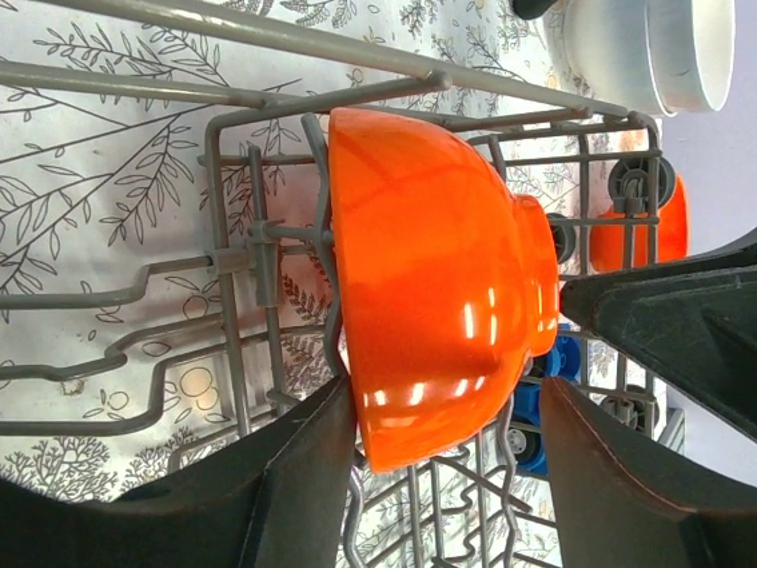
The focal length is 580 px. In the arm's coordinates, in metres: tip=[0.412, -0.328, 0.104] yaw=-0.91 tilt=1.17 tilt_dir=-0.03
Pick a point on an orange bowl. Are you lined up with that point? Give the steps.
Orange bowl: at (442, 241)
Spot straight below the gripper: (451, 380)
Error right in the image: about -0.009 m
Error up in the image: about 0.035 m
Image right, in the arm's axes = (cos(yaw), sin(yaw)) = (cos(-0.91), sin(-0.91)) = (0.614, -0.790)
Image up, in the arm's axes = (-sin(yaw), cos(yaw)) = (0.790, 0.614)
Move = error right * image right + error up * image up = -0.009 * (0.614, -0.790) + 0.035 * (0.790, 0.614) = (0.022, 0.029) m
Target = tip + move = (0.412, -0.328) + (0.022, 0.029) = (0.434, -0.299) m
Length of the move = sqrt(0.022^2 + 0.029^2) = 0.036 m
Lined up (within 0.02 m)? 0.036 >= 0.02, so no
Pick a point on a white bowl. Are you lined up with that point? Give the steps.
White bowl: at (604, 20)
Spot straight below the gripper: (451, 380)
Error right in the image: about 0.225 m
Error up in the image: about 0.176 m
Image right, in the arm's axes = (cos(yaw), sin(yaw)) = (cos(-0.91), sin(-0.91)) = (0.614, -0.790)
Image up, in the arm's axes = (-sin(yaw), cos(yaw)) = (0.790, 0.614)
Move = error right * image right + error up * image up = 0.225 * (0.614, -0.790) + 0.176 * (0.790, 0.614) = (0.277, -0.070) m
Target = tip + move = (0.412, -0.328) + (0.277, -0.070) = (0.689, -0.398) m
Length of the move = sqrt(0.277^2 + (-0.070)^2) = 0.286 m
Lined up (within 0.02 m)? 0.286 >= 0.02, so no
